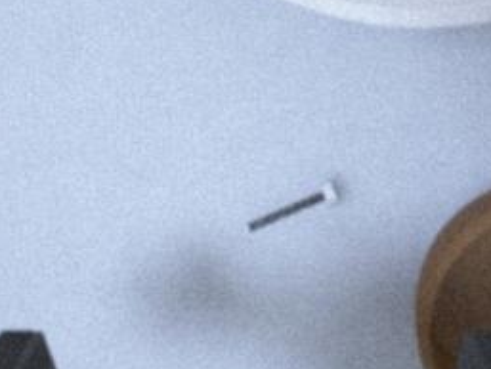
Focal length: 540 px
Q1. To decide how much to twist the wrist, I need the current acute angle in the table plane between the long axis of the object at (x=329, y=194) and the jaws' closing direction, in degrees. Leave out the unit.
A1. 25

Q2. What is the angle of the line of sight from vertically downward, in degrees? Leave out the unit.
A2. 16

